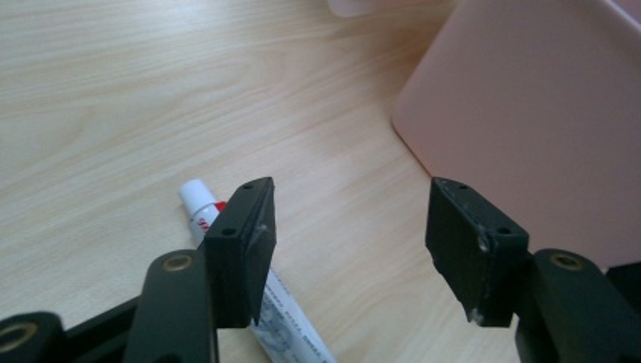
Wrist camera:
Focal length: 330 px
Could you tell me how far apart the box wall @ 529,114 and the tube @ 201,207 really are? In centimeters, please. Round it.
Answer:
16
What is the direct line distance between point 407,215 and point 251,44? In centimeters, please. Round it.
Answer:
16
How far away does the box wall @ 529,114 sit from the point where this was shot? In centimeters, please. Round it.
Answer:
15
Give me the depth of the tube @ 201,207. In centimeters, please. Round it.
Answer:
15
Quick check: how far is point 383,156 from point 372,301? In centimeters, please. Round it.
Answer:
9
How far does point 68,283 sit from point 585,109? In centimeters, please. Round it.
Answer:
23
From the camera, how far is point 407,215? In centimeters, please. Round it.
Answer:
21
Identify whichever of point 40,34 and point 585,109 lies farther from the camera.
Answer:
point 40,34
